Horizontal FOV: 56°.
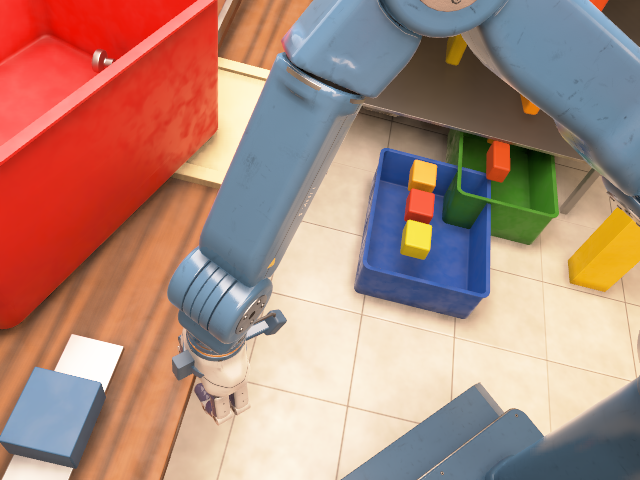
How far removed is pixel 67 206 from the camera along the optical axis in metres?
0.834

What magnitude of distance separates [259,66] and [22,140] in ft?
2.338

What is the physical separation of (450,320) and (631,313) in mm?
666

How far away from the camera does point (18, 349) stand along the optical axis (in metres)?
0.866

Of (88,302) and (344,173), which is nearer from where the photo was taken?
(88,302)

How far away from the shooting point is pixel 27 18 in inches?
45.89

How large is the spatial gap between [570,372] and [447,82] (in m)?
1.080

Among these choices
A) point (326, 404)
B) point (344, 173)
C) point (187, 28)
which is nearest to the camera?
point (187, 28)

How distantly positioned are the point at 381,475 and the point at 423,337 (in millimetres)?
550

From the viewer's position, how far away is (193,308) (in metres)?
0.506

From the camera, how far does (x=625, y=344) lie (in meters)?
1.964

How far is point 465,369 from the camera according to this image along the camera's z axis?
5.933 ft

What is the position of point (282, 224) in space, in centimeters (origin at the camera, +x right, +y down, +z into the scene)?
(-2.9, -1.2, 46.4)

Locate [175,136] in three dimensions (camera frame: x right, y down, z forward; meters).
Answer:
(-0.244, -0.175, 1.010)

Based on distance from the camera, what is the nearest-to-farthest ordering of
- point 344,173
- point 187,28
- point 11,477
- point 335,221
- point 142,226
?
point 11,477
point 187,28
point 142,226
point 335,221
point 344,173

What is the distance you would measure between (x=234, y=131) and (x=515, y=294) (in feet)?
4.049

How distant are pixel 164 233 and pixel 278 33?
0.621m

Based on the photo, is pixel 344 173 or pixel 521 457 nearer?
pixel 521 457

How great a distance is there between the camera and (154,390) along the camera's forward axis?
0.866m

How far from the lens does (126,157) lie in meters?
0.907

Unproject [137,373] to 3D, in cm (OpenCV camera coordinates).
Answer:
(-26.8, 19.6, 87.6)

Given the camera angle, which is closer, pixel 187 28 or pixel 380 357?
pixel 187 28

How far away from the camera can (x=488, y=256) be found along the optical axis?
1.869 metres
